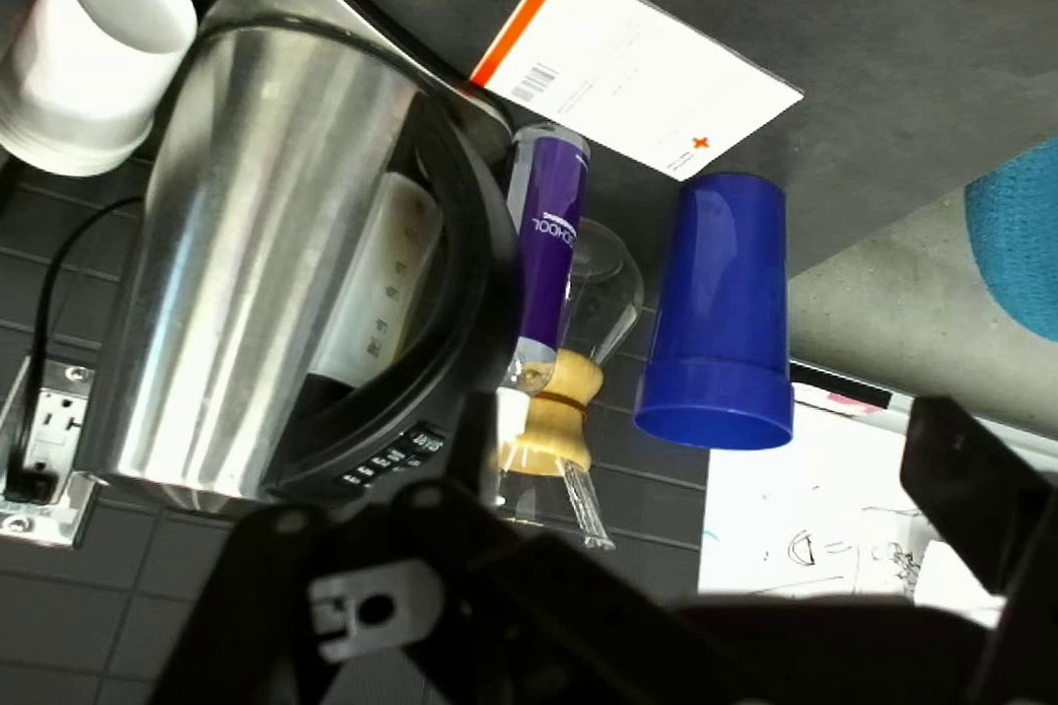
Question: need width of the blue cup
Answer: About 0.070 metres.

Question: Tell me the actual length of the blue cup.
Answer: About 0.164 metres.

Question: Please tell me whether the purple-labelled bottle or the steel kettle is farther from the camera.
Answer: The purple-labelled bottle.

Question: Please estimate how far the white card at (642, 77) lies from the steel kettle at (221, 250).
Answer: About 0.218 metres.

